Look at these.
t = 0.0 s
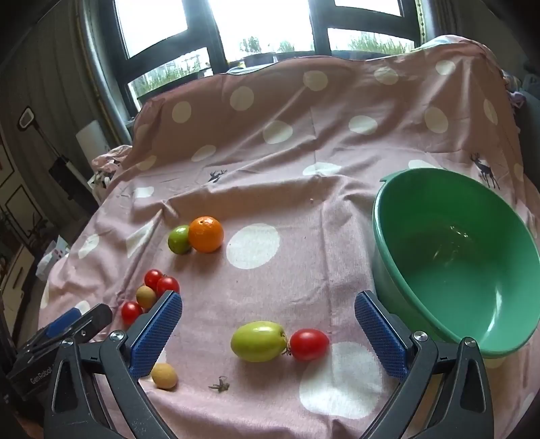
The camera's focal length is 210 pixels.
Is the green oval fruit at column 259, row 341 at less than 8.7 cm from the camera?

no

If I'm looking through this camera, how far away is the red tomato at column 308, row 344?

14.1 cm

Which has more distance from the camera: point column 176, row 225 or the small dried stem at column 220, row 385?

point column 176, row 225

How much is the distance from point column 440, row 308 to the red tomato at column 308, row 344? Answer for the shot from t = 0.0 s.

14.0 cm

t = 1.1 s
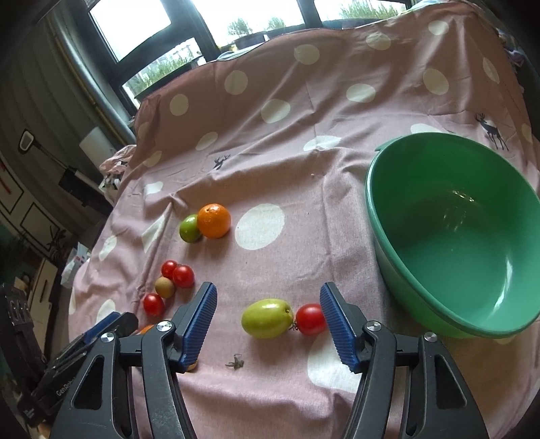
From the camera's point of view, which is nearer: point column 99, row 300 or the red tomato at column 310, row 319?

the red tomato at column 310, row 319

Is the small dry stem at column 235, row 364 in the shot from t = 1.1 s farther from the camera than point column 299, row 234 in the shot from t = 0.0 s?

no

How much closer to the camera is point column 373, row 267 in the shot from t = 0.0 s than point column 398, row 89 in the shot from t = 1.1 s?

15.0 cm

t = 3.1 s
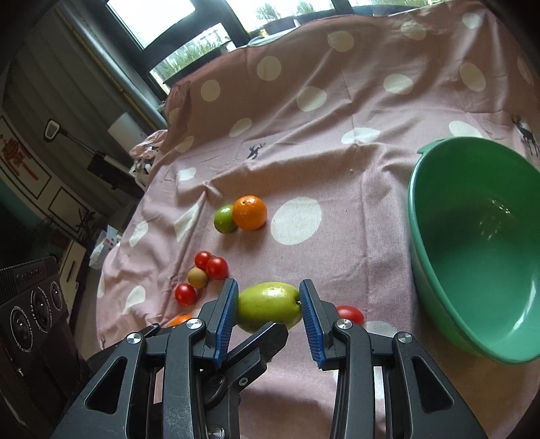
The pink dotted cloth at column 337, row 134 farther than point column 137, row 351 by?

25.9 cm

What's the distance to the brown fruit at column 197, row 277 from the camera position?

25.4 cm

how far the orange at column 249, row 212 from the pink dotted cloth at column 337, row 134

20.8 cm

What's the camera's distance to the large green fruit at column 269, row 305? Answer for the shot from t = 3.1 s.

11.4 cm

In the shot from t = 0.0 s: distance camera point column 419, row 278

17.3 cm

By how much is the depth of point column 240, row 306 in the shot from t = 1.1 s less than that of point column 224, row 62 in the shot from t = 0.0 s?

63.9 cm

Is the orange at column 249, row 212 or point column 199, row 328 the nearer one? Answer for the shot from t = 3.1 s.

point column 199, row 328

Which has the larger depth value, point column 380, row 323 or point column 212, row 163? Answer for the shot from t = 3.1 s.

point column 212, row 163

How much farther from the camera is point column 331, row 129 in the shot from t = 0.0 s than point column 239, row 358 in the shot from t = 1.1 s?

23.2 cm

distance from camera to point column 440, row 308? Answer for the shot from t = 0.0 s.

14.3 cm

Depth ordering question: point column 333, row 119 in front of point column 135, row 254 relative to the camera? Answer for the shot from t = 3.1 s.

yes

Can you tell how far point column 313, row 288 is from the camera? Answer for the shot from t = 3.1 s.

10.9 cm

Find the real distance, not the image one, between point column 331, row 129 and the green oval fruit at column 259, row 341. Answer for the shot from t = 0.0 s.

43.0 cm

